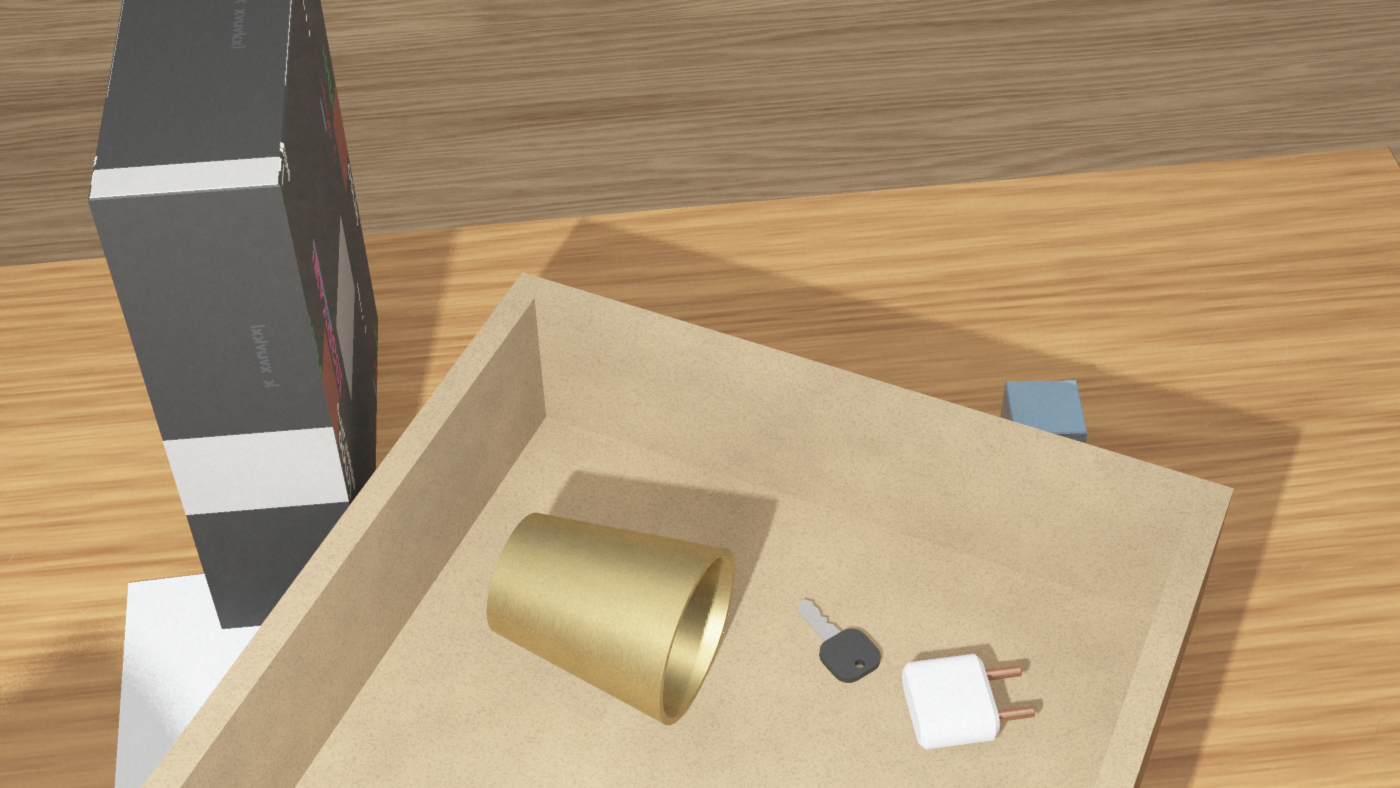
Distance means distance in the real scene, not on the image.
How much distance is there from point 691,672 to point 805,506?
0.100 meters

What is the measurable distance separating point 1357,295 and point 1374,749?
25.4cm

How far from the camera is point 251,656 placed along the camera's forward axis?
682 mm

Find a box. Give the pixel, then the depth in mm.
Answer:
(241, 278), 646 mm

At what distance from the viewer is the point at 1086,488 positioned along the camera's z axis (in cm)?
74.6

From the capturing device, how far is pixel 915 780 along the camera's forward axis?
728 millimetres

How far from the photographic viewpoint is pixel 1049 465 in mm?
746

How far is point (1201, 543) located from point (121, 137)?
40.4cm

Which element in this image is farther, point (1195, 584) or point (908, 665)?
point (908, 665)

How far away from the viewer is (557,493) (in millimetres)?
827

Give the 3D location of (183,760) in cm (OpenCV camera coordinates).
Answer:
(-17.3, 12.3, 65.3)

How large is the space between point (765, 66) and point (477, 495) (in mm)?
1692

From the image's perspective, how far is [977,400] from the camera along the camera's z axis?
0.866 m

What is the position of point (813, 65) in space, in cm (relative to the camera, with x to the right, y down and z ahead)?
(14.1, -41.0, 243.3)

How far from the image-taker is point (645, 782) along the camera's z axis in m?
0.729

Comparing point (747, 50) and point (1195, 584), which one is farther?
point (747, 50)

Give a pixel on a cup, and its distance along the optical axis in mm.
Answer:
(615, 607), 709 mm

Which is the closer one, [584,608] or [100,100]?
[584,608]

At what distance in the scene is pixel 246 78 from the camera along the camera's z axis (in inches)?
25.90
